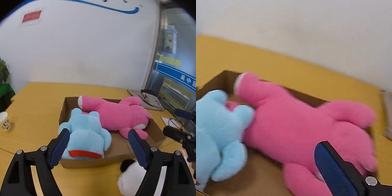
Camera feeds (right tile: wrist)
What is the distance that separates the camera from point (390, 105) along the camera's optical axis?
69.0cm

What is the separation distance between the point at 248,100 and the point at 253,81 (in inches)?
1.89

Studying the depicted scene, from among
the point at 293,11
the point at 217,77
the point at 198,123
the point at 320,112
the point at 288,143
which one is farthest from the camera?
the point at 293,11

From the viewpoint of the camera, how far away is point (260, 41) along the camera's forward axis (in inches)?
36.47

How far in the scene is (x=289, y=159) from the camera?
0.339 m

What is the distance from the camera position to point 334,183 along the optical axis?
9.2 centimetres

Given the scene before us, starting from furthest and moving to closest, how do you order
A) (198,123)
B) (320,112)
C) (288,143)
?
(320,112) → (288,143) → (198,123)

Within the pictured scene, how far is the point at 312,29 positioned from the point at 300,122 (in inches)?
24.37

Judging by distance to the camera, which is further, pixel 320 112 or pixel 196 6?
pixel 196 6

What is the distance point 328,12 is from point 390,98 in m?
0.485

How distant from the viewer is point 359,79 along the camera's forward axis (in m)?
0.905

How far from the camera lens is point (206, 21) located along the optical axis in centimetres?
92.3

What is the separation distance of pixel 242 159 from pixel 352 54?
754 millimetres

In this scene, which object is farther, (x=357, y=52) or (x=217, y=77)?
(x=357, y=52)

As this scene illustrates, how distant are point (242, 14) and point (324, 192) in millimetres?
897

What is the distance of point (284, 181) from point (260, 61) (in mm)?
578

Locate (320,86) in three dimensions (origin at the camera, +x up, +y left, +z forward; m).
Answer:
(0.045, -0.111, 0.732)

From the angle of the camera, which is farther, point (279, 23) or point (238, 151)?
point (279, 23)

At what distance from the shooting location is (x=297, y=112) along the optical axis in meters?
0.369

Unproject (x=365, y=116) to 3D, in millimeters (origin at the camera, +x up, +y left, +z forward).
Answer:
(-40, -159, 372)

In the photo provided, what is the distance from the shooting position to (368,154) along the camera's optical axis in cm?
30.9

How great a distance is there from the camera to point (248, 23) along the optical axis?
2.901 ft

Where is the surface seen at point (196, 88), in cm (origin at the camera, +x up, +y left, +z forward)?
(2.2, 22.3, 37.3)
